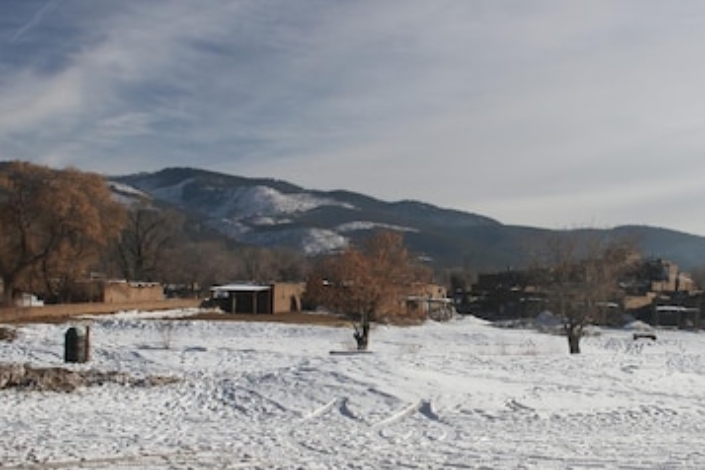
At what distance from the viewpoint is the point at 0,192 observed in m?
66.2

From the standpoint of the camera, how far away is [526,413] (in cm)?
2156

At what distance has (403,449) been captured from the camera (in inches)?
635

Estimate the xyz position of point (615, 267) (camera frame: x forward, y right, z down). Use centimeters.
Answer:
(5787, 1890, 233)

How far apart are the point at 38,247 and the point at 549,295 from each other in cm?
3860

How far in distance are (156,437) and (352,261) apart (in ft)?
105

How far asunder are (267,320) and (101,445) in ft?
140

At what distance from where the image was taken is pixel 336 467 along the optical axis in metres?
14.1

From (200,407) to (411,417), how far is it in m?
5.55

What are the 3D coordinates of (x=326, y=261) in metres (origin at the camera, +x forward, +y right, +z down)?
(54.89, -1.60, 1.80)

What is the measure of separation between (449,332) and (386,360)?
31458mm

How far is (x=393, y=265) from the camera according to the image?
172ft

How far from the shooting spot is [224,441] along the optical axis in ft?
55.0

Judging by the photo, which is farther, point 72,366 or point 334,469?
point 72,366

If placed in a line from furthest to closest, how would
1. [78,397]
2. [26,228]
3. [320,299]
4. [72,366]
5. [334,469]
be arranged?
[26,228] → [320,299] → [72,366] → [78,397] → [334,469]

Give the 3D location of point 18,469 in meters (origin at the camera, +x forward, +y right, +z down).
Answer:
(13.21, -5.05, 3.60)

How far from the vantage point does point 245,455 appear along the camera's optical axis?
15223 mm

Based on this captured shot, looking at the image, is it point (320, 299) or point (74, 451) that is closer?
point (74, 451)

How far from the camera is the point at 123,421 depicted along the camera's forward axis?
19.0 metres

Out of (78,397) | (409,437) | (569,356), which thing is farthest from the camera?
(569,356)

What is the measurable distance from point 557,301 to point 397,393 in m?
33.9

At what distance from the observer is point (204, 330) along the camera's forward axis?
47157mm

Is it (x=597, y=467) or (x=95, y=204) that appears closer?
(x=597, y=467)
